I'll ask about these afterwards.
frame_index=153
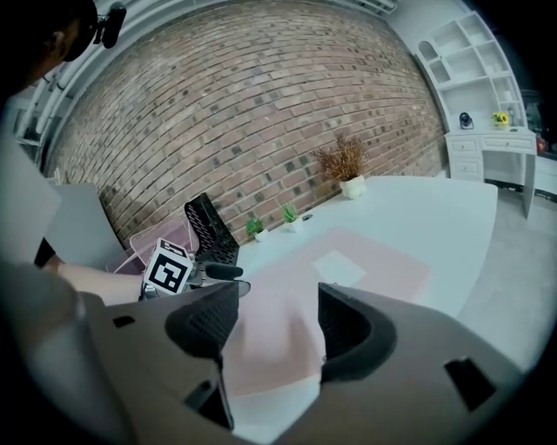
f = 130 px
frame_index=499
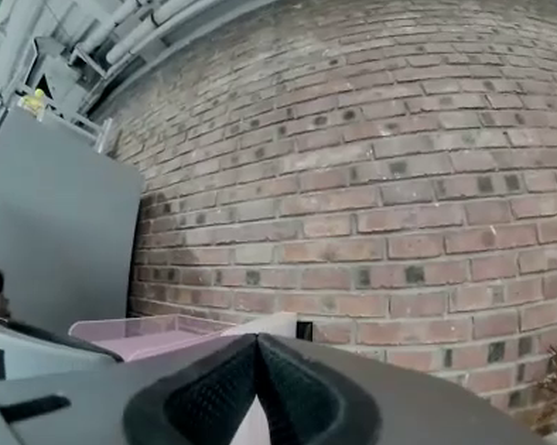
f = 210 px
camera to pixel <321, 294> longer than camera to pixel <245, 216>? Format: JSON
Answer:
{"value": false}
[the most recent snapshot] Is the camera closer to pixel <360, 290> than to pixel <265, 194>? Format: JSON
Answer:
{"value": true}
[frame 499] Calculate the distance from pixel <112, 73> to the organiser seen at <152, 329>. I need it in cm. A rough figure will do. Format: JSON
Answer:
{"value_cm": 172}
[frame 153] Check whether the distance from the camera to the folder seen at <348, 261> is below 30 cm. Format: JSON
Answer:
{"value": true}
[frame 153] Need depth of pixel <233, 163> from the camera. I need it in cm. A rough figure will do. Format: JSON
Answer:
{"value_cm": 53}
